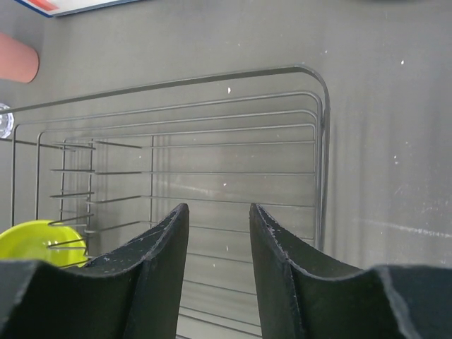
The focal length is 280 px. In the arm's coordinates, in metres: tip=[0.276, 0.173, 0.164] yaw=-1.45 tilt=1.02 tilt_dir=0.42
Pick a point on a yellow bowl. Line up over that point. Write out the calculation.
Yellow bowl: at (25, 240)
Spot straight below the gripper: (284, 202)
Error right in the picture ≈ -0.300 m
Error up in the picture ≈ -0.051 m
Picture right, in the arm's axes = (cos(yaw), sin(yaw)) = (cos(-1.45), sin(-1.45)) = (0.121, -0.993)
Picture up, in the arm's axes = (-sin(yaw), cos(yaw)) = (0.993, 0.121)
Move = error right * picture right + error up * picture up = -0.300 * (0.121, -0.993) + (-0.051) * (0.993, 0.121) = (-0.087, 0.292) m
Target = tip + move = (0.276, 0.173) + (-0.087, 0.292) = (0.189, 0.465) m
Distance to move = sqrt((-0.087)^2 + 0.292^2) = 0.305 m
Lined up to begin with (within 0.02 m)? 0.305 >= 0.02, so no
